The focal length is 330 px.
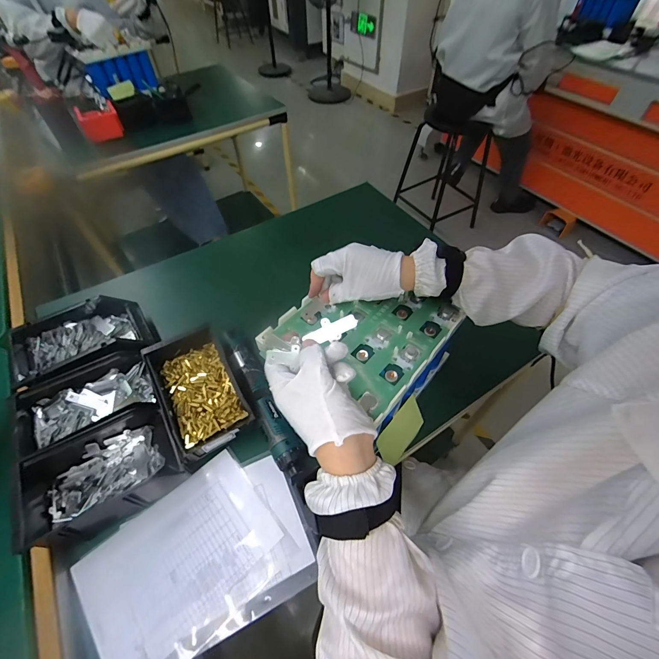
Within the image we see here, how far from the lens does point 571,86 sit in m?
1.351

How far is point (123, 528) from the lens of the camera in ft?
1.371

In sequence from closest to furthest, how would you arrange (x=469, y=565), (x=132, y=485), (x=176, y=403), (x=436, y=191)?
(x=469, y=565) → (x=132, y=485) → (x=176, y=403) → (x=436, y=191)

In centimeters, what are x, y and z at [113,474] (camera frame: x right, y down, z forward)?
(-28.9, 19.4, 43.9)

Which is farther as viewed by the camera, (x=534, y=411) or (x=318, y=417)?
(x=534, y=411)

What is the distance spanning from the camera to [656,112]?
3.867ft

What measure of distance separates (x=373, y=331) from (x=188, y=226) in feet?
4.219

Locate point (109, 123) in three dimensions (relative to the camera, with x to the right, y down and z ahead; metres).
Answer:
(-0.692, -0.648, 1.031)

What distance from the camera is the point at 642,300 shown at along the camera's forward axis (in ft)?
0.889

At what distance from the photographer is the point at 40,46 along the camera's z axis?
1.124 meters

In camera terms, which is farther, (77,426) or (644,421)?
(77,426)

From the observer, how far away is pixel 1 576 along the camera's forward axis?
0.369m

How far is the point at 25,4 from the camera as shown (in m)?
1.110

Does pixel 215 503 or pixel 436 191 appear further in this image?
pixel 436 191

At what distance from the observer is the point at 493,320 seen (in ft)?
1.269

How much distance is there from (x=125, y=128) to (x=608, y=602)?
57.38 inches

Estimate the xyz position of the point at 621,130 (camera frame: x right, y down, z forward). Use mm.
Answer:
(1240, -843, 1394)

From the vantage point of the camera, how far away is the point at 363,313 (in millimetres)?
438

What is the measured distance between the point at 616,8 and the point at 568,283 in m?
1.702

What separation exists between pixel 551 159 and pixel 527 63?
0.601m

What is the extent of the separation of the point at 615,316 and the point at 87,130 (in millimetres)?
1399

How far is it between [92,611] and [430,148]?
2.548 meters

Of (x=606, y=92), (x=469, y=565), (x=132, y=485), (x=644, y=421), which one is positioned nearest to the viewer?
(x=644, y=421)
